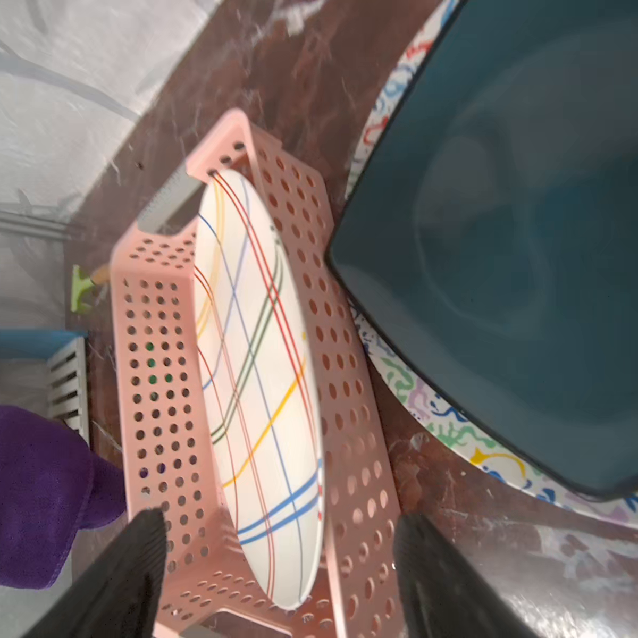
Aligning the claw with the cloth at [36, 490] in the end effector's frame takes 0.193 m to the left and 0.145 m down.
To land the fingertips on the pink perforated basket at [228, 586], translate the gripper 0.047 m to the left, 0.217 m down and 0.106 m forward.
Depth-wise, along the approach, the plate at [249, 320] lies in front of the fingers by 0.133 m.
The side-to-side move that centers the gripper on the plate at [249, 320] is 0.024 m to the left.
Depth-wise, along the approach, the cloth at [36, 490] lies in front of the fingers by 0.130 m.
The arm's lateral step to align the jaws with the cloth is 0.193 m to the left.
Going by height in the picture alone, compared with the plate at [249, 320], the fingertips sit lower.
